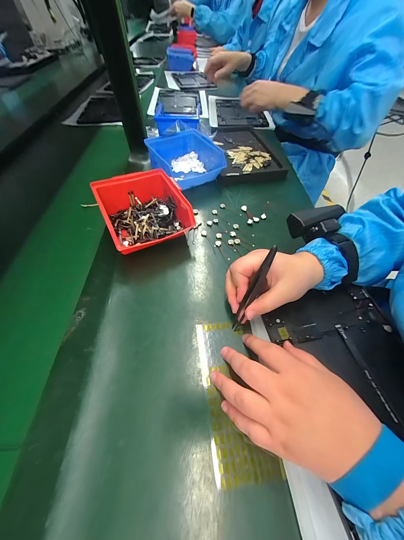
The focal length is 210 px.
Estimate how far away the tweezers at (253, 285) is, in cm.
24.4
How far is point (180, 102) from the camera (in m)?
0.740
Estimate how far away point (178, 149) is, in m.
0.409
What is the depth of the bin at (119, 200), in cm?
33.9
